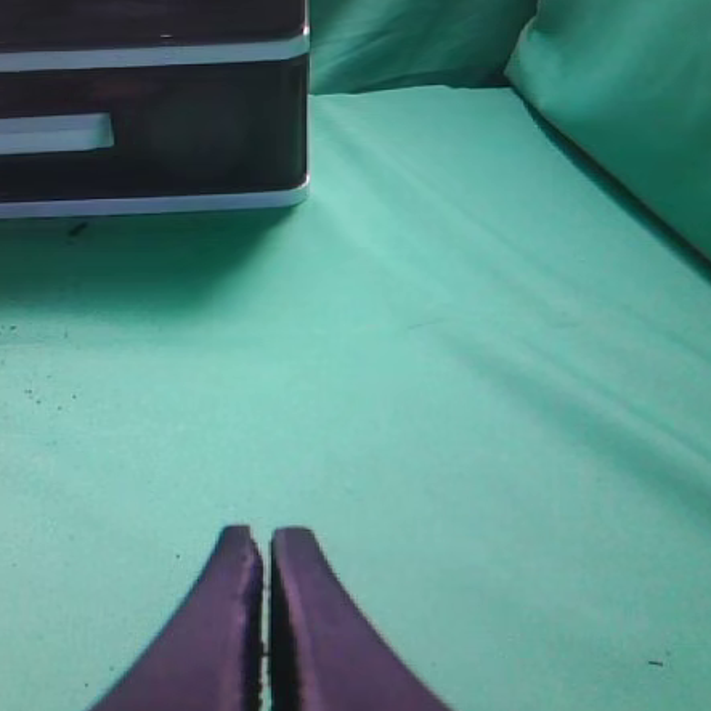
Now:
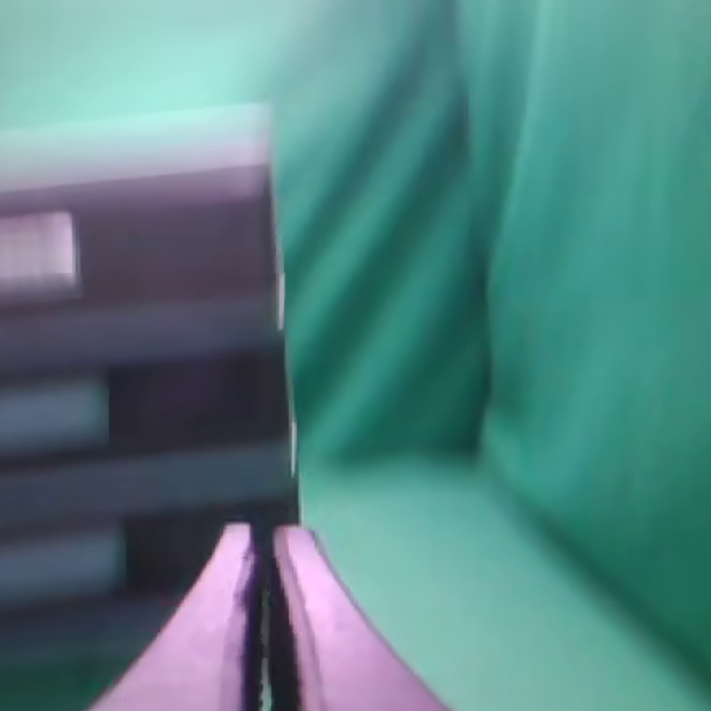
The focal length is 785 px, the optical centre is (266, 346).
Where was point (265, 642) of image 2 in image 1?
on the gripper
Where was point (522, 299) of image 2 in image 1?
out of view
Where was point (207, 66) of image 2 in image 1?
out of view
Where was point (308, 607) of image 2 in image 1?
on the gripper
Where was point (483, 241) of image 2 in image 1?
out of view
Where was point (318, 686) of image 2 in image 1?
on the gripper
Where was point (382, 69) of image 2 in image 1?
out of view
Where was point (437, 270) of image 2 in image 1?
out of view
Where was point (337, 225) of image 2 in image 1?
out of view
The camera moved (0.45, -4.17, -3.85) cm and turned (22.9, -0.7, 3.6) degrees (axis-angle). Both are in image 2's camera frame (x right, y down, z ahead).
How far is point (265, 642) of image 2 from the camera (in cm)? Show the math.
Same point in image 1: it moves with the camera, so can't triangulate
Estimated depth ~ 10.9 cm
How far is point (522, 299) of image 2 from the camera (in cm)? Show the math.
Same point in image 1: out of view, so can't triangulate
Estimated depth ~ 62.3 cm
